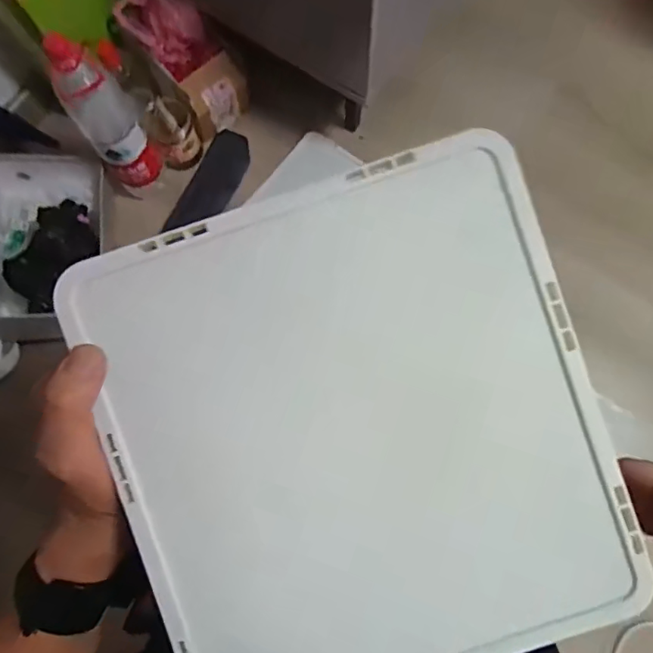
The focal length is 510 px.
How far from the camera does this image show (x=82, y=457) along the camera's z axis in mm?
249

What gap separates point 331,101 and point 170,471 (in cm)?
83.7

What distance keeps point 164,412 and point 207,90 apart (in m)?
0.800

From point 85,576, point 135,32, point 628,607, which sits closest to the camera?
point 628,607

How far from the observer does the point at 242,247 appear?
0.882 feet

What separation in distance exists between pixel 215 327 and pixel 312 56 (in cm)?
78.8

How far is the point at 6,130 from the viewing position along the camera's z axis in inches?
37.41

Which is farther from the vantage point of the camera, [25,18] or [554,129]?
[554,129]

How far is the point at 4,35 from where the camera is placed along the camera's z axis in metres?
0.841

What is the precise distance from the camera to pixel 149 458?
0.261 meters

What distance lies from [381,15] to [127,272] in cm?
59.0

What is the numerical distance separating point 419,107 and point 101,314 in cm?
89.0

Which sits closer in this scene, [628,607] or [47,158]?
[628,607]

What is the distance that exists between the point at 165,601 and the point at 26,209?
0.823 m

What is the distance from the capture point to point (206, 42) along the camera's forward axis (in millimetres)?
891

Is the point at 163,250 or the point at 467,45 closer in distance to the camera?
the point at 163,250

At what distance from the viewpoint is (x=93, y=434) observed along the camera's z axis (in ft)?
0.827

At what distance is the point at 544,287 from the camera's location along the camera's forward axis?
0.255 metres

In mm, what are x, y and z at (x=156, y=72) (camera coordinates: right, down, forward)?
(-281, -419, 891)

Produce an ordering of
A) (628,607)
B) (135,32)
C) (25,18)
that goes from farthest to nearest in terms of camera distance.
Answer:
(135,32) → (25,18) → (628,607)

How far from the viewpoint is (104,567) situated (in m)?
0.290

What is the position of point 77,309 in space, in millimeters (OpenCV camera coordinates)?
(-123, -7, 259)

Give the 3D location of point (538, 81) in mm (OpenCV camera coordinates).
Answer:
(398, -455, 972)
